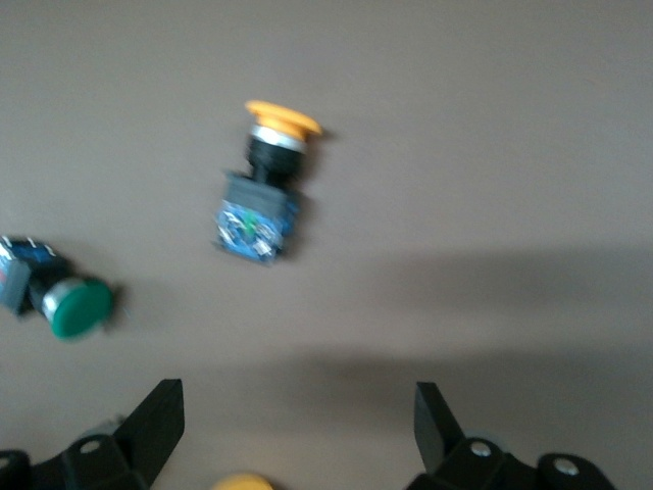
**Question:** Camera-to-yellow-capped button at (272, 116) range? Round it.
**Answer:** About 8 inches.

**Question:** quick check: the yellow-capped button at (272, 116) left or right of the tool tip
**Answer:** Left.

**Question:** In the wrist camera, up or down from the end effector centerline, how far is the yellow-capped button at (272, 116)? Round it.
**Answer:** 5 inches up.

